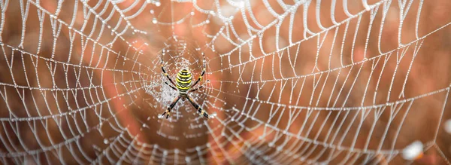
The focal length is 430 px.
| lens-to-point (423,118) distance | 26.1cm. |
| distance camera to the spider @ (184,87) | 26.4cm. |
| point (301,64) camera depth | 26.3cm. |
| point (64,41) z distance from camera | 25.7cm. |
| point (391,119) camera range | 26.2cm. |
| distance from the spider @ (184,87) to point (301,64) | 7.2cm. |
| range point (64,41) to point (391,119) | 20.1cm. |
